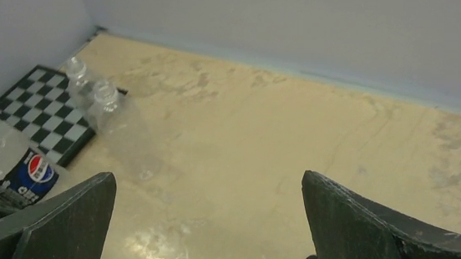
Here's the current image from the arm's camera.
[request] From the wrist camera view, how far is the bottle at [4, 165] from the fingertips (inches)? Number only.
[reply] 9.3
